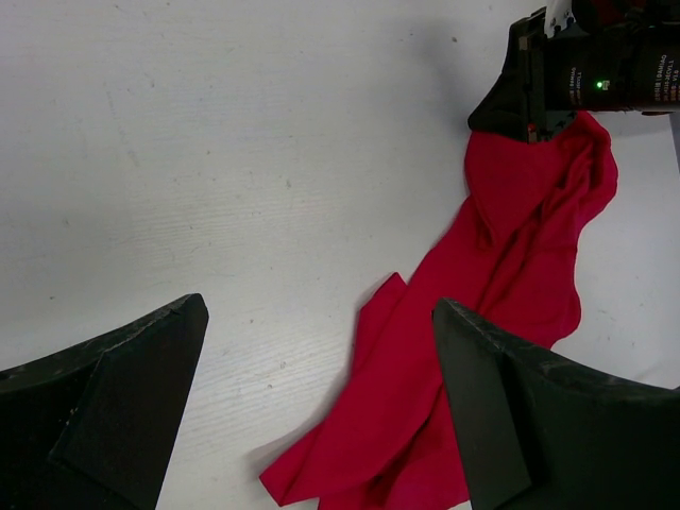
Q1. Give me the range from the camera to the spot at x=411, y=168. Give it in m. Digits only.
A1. 0.408

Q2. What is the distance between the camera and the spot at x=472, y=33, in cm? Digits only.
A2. 45.2

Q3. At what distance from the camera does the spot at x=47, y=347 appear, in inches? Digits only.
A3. 10.9

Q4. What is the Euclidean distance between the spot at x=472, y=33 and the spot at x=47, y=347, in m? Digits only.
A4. 0.493

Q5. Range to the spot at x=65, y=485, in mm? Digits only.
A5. 76

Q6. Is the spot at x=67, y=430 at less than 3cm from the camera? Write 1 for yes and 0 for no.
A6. 0

